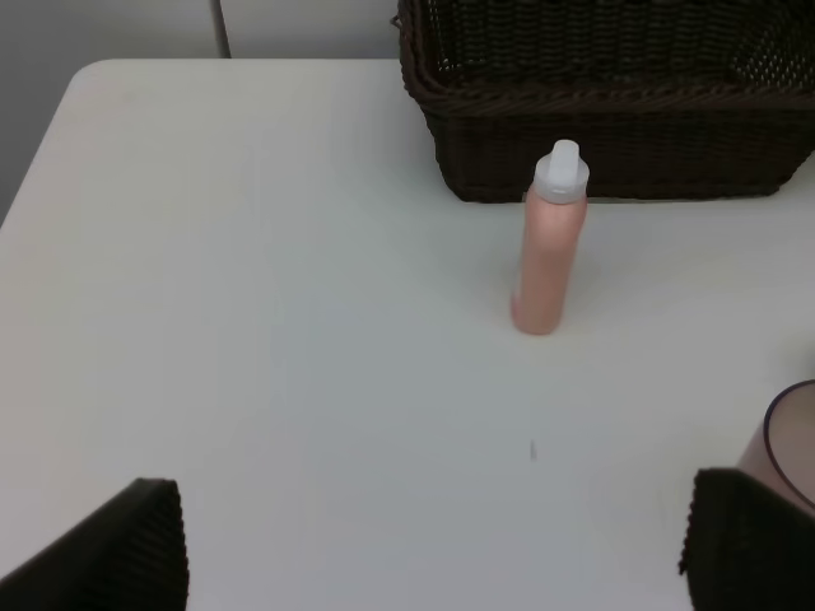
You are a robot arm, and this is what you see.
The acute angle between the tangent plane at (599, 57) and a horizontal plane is 75 deg.
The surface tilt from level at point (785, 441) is 61 deg.
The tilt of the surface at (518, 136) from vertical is 13 deg.
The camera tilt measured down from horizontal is 49 deg.
